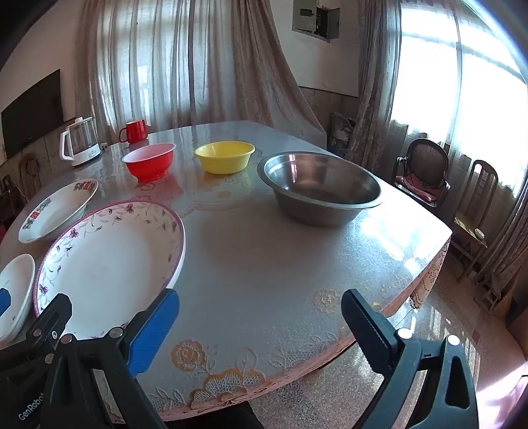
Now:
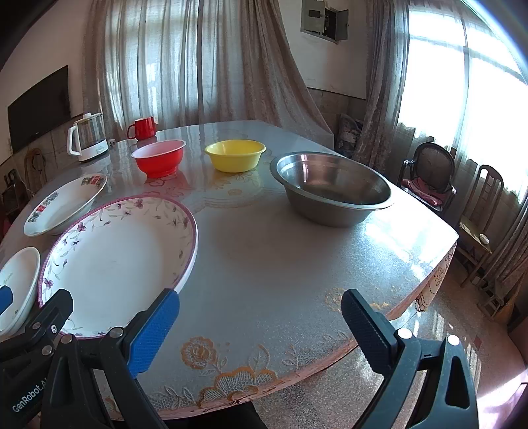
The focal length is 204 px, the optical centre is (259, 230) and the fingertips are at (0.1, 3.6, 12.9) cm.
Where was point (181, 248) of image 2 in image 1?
[170, 252]
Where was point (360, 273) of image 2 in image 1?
[349, 273]
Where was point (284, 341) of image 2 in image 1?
[272, 343]
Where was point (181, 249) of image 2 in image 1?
[170, 253]
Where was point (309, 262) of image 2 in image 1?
[297, 263]
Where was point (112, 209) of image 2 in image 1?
[103, 214]
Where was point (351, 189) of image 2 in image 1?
[341, 188]
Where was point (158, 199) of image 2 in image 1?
[147, 203]
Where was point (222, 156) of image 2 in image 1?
[212, 158]
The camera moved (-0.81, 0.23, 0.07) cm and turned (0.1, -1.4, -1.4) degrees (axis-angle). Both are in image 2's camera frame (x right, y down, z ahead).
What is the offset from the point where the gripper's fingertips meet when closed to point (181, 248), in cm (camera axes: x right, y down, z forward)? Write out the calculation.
Match in image 1: (170, 252)
Lens distortion: small
With the camera's turn undone = (170, 252) rotated by (-0.1, 1.4, 1.4) degrees = (175, 250)
Shift in x = 175 − 181 = -6 px, too small to triangulate
Depth ≈ 19.6 cm
Right of the camera ≈ -8.0 cm
Down from the camera ≈ 1.9 cm
From the fingertips = (right, down, depth) − fingertips = (-8.0, 1.9, 19.6) − (0.1, 3.6, 12.9) = (-8.1, -1.7, 6.7) cm
If I closed now, would that point be between the fingertips? no
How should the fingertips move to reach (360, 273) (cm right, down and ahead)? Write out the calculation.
Match in image 1: (349, 273)
Lens distortion: too large to triangulate
Depth ≈ 19.1 cm
Right of the camera ≈ 10.6 cm
Down from the camera ≈ 4.5 cm
From the fingertips = (right, down, depth) − fingertips = (10.6, 4.5, 19.1) − (0.1, 3.6, 12.9) = (10.5, 0.9, 6.2) cm
If I closed now, would that point be between the fingertips? no
